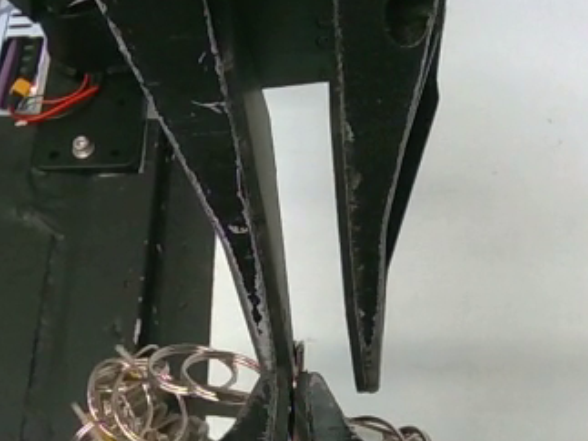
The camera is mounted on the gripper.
is point <219, 308> nearer to camera compared to point <357, 97>
no

I need to know which is nearer the camera, point <377, 228> or point <64, 221>.
point <377, 228>

Please report the distance between the lens and point <306, 93>. [inches] Roughly is fine.
19

How far back from the lens is point <299, 394> (inches)? Roughly is fine.
5

Estimate depth: point <385, 124>. [inches] Roughly is fine.
5

Please estimate how far point <357, 97> lies from point <219, 308>. [inches] Roughly is fine.
12

Point <377, 228> to point <306, 93>, how far (inches)? Roughly is fine.
14

